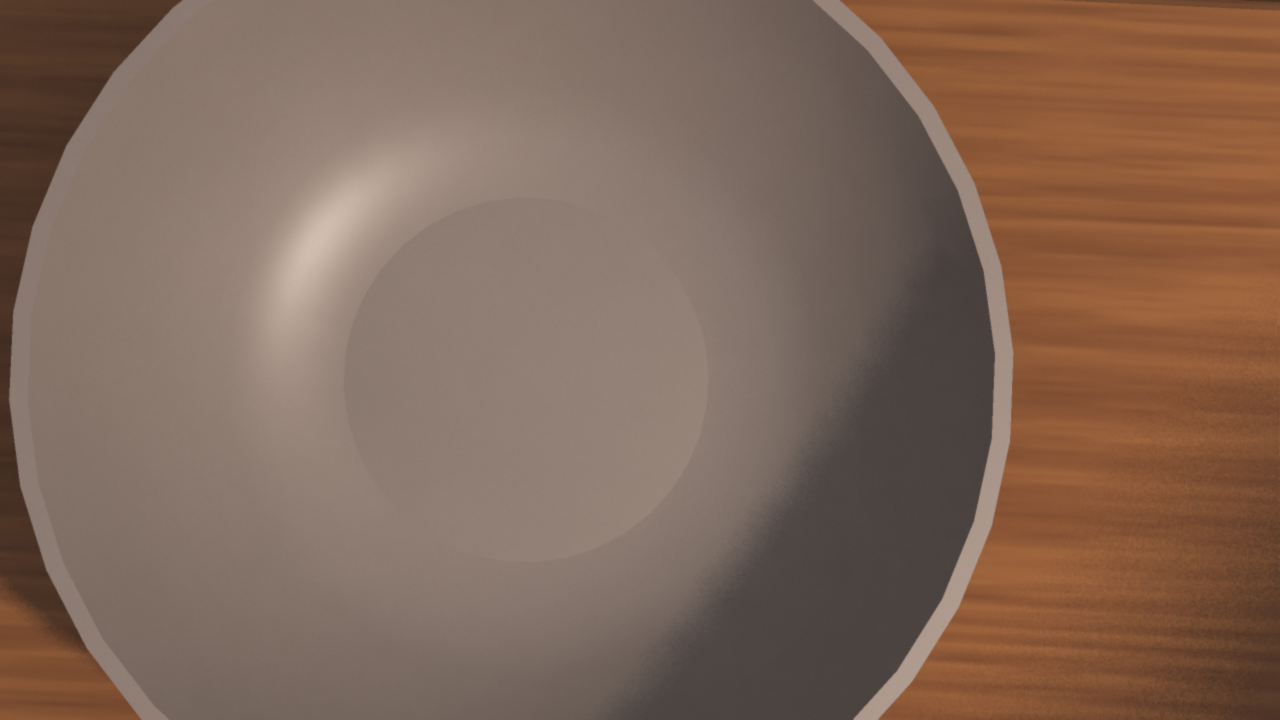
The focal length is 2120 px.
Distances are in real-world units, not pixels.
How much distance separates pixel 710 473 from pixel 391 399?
0.200ft

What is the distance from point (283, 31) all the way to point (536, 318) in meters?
0.071

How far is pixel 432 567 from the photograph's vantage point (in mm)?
392

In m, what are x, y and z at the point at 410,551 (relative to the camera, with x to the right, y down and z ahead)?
(-0.043, 0.036, 0.393)

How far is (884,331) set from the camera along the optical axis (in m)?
0.375

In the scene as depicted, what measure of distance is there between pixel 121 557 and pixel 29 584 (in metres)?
0.046

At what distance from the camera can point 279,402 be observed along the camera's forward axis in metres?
0.391

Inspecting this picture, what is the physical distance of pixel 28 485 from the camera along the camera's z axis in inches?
13.64

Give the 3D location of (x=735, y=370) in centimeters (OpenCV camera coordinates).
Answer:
(1.8, 0.2, 39.3)

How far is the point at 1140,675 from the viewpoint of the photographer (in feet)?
1.304

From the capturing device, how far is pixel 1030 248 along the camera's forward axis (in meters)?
0.399

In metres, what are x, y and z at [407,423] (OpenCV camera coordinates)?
(-0.043, 0.012, 0.394)

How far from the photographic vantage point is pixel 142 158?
361mm

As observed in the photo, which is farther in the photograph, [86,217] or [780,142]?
[780,142]

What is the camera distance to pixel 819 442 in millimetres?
384

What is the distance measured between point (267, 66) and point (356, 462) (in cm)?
7.5

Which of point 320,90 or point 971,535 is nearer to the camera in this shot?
point 971,535

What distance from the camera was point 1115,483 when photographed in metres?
0.398

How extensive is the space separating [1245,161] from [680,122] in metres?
0.108

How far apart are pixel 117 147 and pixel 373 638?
0.099 metres
